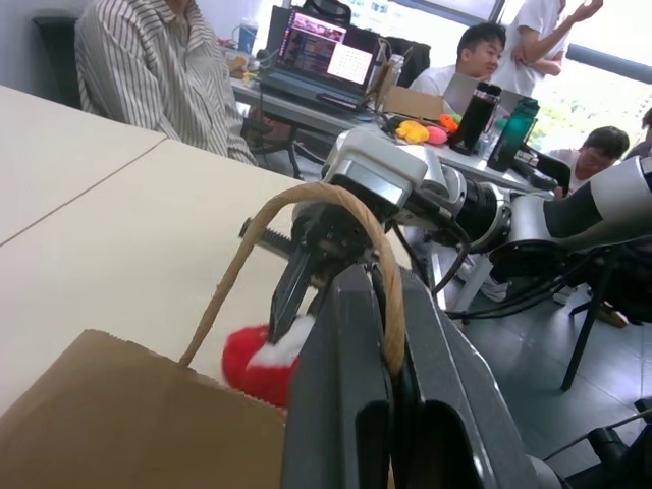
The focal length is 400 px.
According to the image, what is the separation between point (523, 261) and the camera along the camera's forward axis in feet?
1.251

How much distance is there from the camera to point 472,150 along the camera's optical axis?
1.210 m

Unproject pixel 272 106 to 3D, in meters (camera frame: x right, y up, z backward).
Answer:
(-0.141, 0.413, -1.179)

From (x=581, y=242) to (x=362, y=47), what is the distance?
3.760ft

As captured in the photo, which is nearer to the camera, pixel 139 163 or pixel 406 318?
pixel 406 318

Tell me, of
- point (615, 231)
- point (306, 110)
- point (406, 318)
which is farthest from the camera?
point (306, 110)

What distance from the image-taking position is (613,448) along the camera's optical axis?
54.1 centimetres

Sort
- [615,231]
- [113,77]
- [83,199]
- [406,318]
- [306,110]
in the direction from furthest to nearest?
[306,110]
[113,77]
[83,199]
[615,231]
[406,318]

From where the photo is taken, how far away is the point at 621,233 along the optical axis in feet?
1.102

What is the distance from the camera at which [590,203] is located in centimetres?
34.6

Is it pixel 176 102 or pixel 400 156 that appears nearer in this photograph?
pixel 400 156

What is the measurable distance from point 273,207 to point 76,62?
42.60 inches

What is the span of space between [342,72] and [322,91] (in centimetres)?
15.5

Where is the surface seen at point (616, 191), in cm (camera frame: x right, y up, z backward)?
(24.7, 4.7, -32.9)

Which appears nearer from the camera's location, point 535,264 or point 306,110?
point 535,264

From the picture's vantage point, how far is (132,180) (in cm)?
52.2

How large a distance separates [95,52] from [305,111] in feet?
1.749

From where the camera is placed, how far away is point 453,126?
124.7 cm

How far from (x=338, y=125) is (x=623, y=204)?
0.909 meters

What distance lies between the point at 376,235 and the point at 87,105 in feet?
3.478

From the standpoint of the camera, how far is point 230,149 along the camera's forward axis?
1122 mm

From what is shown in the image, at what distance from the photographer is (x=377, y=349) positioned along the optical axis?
0.204 ft

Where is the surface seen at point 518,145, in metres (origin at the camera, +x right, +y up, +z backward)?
(0.557, 0.288, -1.124)
